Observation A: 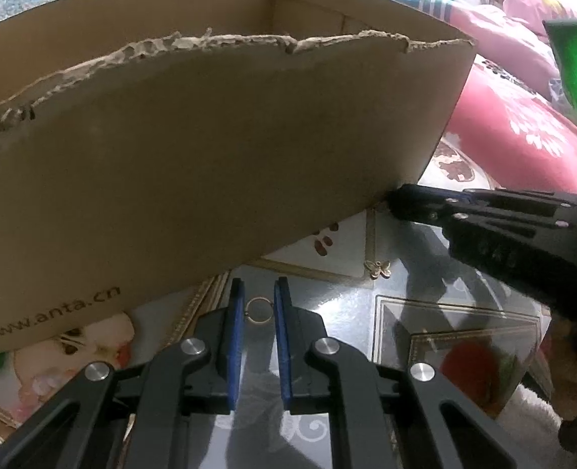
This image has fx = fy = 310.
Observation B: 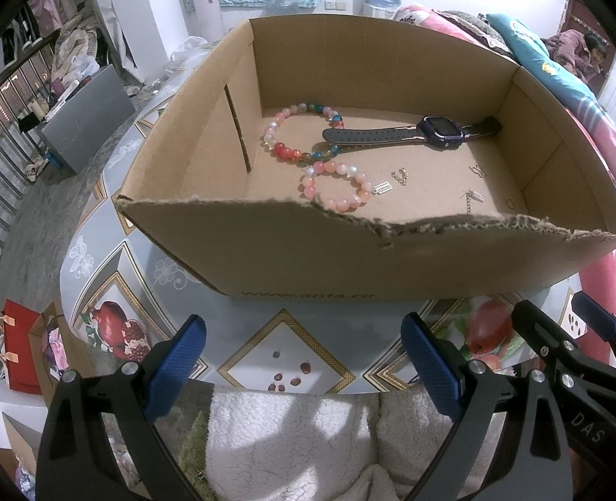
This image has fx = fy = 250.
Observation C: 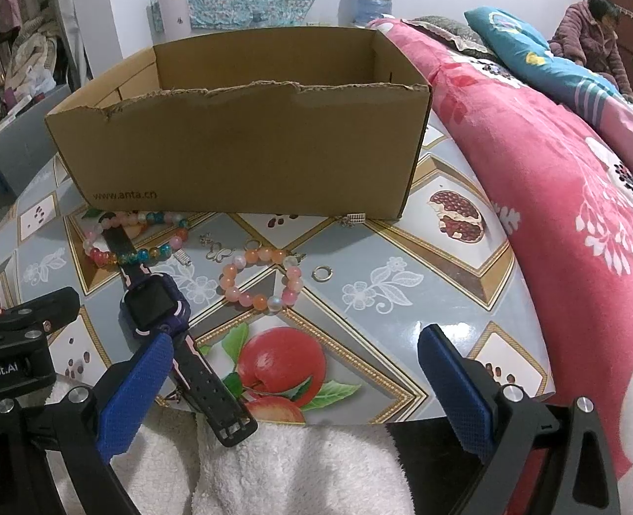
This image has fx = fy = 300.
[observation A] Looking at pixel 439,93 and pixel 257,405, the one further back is pixel 439,93.
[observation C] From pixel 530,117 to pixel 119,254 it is 524 millimetres.
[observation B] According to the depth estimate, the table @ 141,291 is 162 millimetres from the camera.
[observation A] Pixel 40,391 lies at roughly 91 millimetres from the camera.
